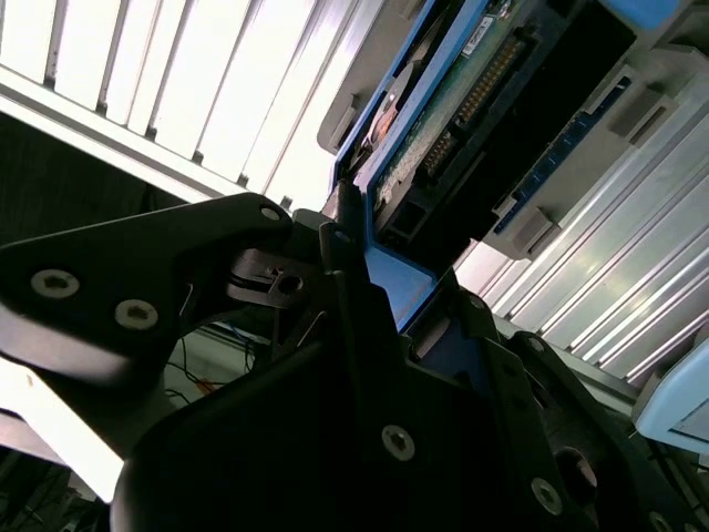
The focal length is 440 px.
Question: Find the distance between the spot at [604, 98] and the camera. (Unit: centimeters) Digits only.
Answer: 29.1

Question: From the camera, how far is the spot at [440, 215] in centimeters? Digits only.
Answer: 13.1

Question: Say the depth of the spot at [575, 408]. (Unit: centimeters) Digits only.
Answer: 10.3

